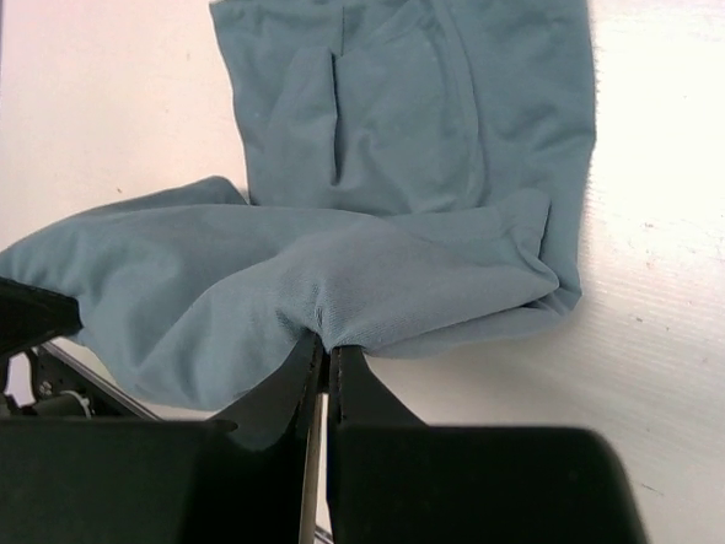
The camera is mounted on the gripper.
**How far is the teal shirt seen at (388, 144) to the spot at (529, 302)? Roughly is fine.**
~0.14 m

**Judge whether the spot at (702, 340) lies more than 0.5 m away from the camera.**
no

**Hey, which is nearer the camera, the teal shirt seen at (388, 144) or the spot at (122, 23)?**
the teal shirt seen at (388, 144)

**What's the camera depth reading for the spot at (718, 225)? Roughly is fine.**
~0.25 m

